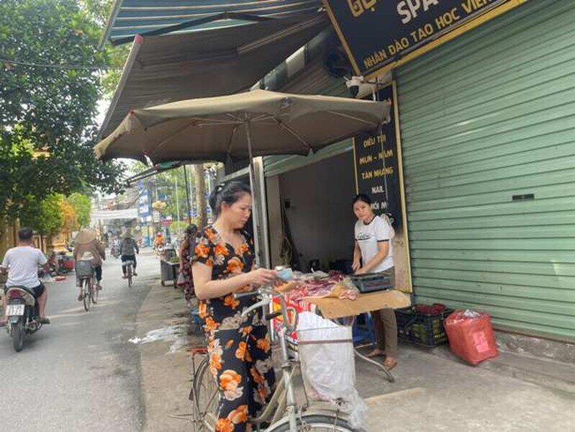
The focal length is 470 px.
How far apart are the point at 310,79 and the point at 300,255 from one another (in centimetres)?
388

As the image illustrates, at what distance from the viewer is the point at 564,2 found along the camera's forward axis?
3607 mm

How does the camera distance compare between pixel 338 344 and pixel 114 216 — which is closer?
pixel 338 344

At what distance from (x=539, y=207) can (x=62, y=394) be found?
473cm

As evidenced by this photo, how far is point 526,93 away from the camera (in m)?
3.92

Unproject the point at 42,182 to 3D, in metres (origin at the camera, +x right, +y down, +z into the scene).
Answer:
(-6.39, -0.87, 12.20)

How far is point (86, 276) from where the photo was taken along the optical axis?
387 inches

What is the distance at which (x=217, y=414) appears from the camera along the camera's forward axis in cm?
249

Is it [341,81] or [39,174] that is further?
[39,174]

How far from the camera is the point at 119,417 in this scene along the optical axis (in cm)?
390

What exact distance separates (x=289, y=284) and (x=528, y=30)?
10.3ft

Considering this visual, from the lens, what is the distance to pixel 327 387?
6.81ft

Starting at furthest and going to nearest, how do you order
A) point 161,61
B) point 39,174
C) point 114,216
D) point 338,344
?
1. point 114,216
2. point 39,174
3. point 161,61
4. point 338,344

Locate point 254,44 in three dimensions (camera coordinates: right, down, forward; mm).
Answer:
(-394, -2041, 5570)

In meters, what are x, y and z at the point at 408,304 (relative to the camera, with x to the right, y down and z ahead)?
(0.87, 0.64, 3.36)

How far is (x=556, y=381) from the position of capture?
3.51 m

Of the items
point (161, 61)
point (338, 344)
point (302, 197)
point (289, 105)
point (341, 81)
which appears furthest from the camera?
point (302, 197)

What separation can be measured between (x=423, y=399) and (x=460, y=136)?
8.13 feet

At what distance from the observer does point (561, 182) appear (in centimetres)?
370

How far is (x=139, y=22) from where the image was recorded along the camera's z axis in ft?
14.7

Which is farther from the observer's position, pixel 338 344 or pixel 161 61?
pixel 161 61

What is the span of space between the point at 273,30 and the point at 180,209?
4899 cm

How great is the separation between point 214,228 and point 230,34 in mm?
3252
